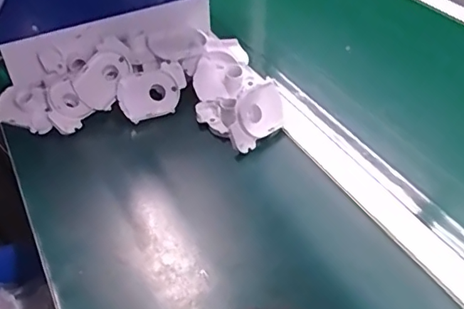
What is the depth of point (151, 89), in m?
0.706
